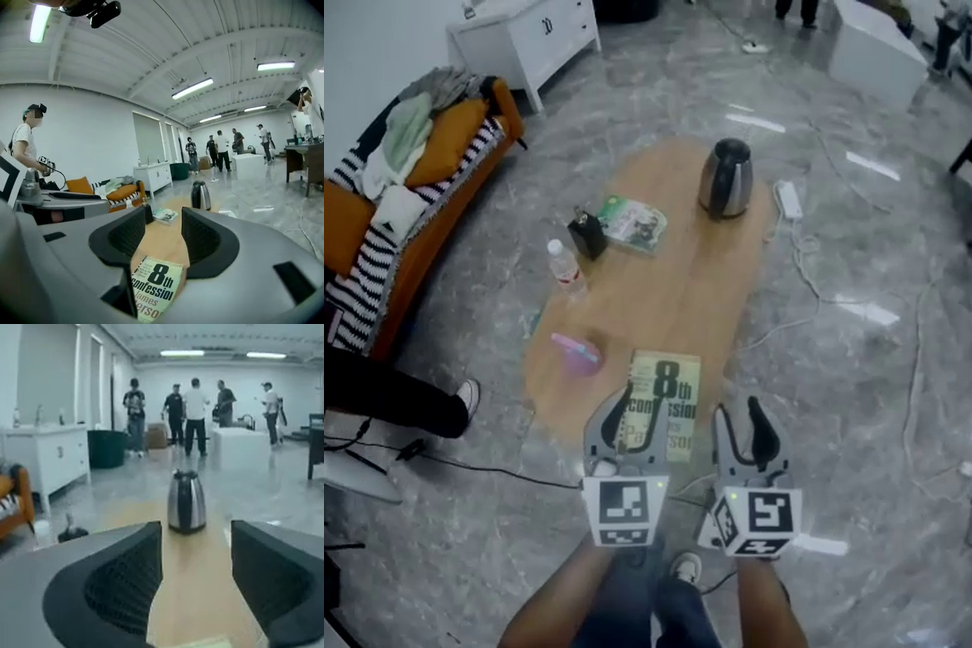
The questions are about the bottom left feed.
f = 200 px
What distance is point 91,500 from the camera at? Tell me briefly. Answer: Point 91,500 appears at a camera distance of 2.26 metres.
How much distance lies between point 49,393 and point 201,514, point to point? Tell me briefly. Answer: Taking depth into account, point 49,393 and point 201,514 are 2.84 metres apart.
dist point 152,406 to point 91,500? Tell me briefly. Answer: Measured point to point, point 152,406 and point 91,500 are 3.32 metres apart.
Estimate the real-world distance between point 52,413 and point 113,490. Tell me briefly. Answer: Straight-line distance, point 52,413 to point 113,490: 1.47 metres.
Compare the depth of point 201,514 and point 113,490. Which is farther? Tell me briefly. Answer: Of the two, point 201,514 and point 113,490, the farther is point 113,490.
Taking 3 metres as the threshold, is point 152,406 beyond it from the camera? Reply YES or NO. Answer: YES
